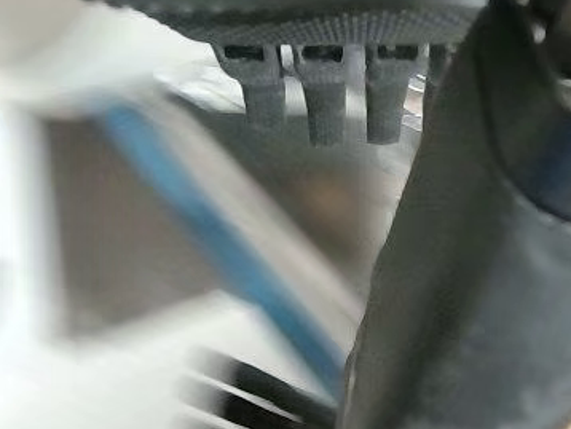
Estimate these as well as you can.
Along the camera's viewing axis, the spot at (463, 281) is 6.3 centimetres out.
As the crow flies, the spot at (560, 332) to the spot at (332, 8) is 5.7 centimetres.
The camera sees the spot at (560, 332) at a depth of 6.1 centimetres.
